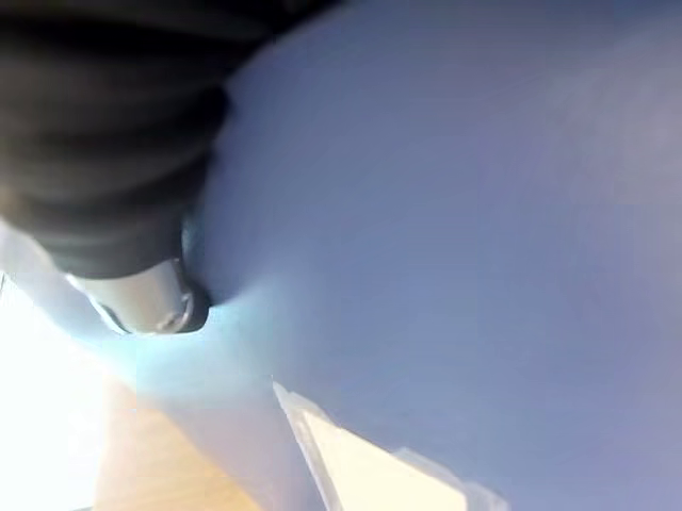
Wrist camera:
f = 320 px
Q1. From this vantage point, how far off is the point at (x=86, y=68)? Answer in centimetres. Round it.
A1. Roughly 10 cm from the viewpoint.

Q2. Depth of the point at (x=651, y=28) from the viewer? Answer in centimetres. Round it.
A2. Close to 7 cm.

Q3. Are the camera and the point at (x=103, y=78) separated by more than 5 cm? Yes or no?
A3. Yes

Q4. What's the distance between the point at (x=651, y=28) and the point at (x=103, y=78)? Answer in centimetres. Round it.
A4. I'd say 15 cm.

